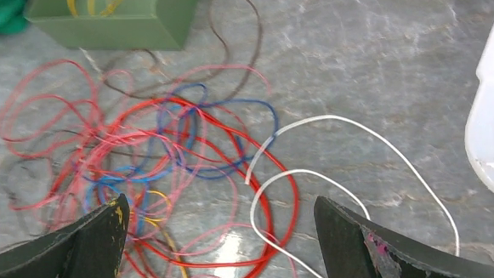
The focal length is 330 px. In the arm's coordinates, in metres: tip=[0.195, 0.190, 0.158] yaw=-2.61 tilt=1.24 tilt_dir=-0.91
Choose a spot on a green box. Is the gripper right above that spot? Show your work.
Green box: pixel (152, 19)
Spot straight below the gripper: (281, 239)
Offset right in the picture ≈ -0.105 m
Offset up in the picture ≈ 0.215 m
Picture right, in the arm's axes = (cos(yaw), sin(yaw)) = (cos(-2.61), sin(-2.61)) = (-0.862, -0.507)
Picture up, in the arm's axes = (-sin(yaw), cos(yaw)) = (0.507, -0.862)
Move = offset right * picture right + offset up * picture up = -0.105 * (-0.862, -0.507) + 0.215 * (0.507, -0.862) = (0.200, -0.132) m
New position = tip + move = (0.195, 0.190) + (0.200, -0.132) = (0.395, 0.058) m
Length of the move = sqrt(0.200^2 + (-0.132)^2) = 0.240 m
Lined up (within 0.02 m)? 0.240 >= 0.02, so no
